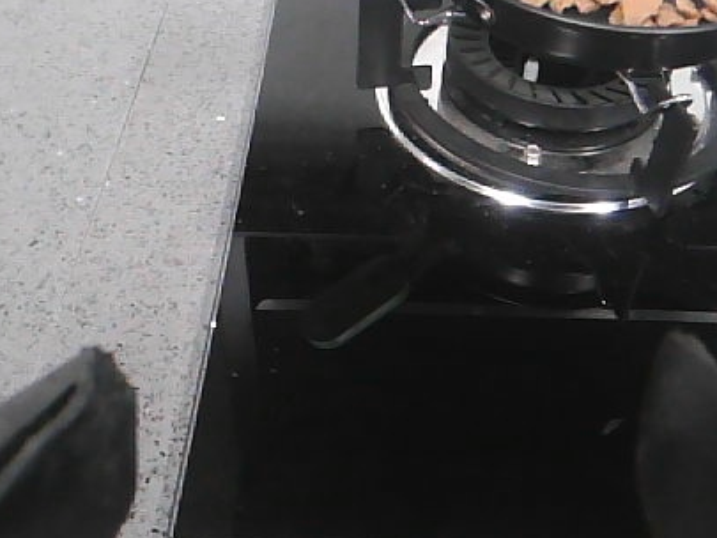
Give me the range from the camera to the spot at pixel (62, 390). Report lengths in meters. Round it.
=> 0.09 meters.
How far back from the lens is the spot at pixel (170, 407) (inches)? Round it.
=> 12 inches.
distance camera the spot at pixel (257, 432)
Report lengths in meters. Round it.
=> 0.31 meters.
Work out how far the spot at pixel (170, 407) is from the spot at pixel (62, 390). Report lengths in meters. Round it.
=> 0.23 meters.
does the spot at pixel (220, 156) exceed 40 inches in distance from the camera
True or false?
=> False.
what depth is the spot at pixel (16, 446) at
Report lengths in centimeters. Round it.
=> 8 centimeters.
